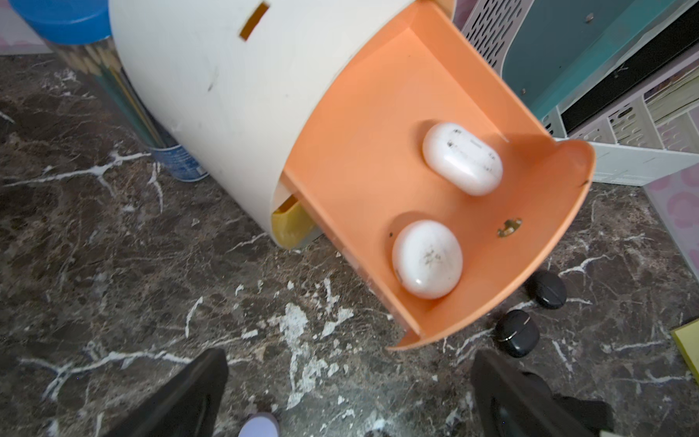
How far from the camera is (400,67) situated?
8.75 inches

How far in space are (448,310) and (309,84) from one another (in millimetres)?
139

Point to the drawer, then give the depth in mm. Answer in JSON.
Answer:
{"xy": [371, 176], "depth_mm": 192}

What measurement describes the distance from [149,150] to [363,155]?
0.256m

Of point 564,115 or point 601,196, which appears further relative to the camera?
point 601,196

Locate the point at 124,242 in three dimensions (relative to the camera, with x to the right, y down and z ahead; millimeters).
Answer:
(-276, 27, 319)

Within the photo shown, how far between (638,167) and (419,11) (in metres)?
0.450

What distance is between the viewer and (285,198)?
6.86 inches

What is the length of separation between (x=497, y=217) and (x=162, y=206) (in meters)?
0.384

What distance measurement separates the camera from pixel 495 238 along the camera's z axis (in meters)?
0.186

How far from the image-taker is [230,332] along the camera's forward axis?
30.6 centimetres

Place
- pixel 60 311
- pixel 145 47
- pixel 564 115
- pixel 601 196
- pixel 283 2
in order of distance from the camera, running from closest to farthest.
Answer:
pixel 283 2 → pixel 145 47 → pixel 60 311 → pixel 564 115 → pixel 601 196

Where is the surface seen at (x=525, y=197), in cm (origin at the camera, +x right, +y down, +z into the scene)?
(13.0, -1.5, 19.4)

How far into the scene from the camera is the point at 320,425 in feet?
0.956

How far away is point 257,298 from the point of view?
32.1cm

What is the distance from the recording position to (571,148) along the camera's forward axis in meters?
0.189

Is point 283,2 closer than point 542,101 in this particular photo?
Yes

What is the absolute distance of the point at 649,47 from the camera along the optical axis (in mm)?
279
